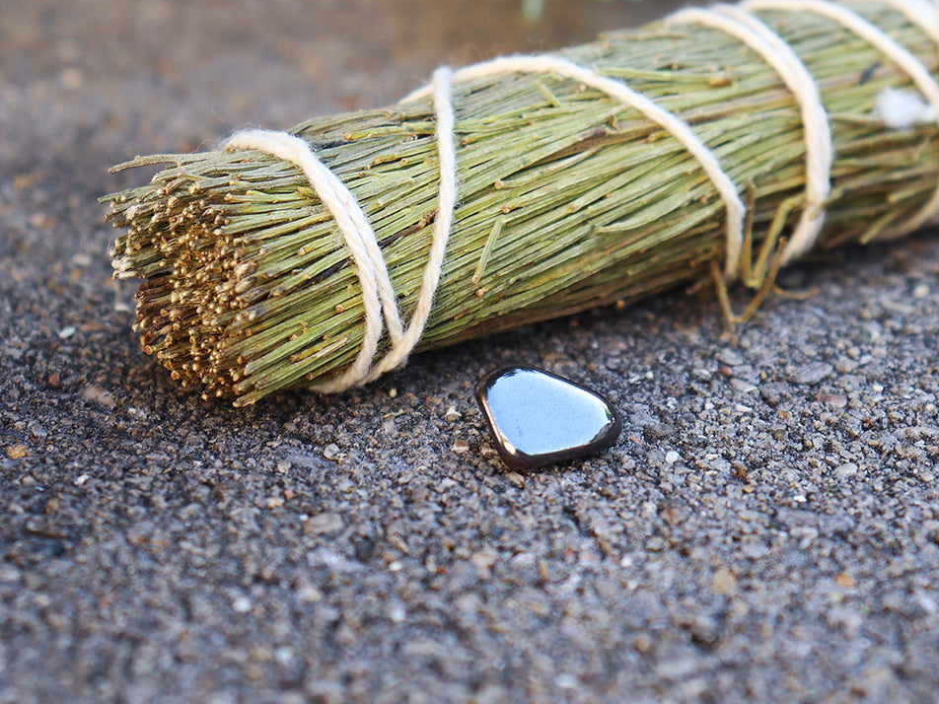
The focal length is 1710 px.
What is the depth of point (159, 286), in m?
0.184
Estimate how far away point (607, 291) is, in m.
0.199
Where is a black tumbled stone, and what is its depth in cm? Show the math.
Pixel: (543, 417)
Endpoints: (477, 399), (617, 436)
Size in the image = sqrt((617 - 477)^2 + (436 - 399)^2) = 145 px
True size: about 1.5 cm
Distance = focal length * true size / size in the image = 1710 * 1.5 / 145 = 17.7 cm
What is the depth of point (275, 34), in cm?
28.0
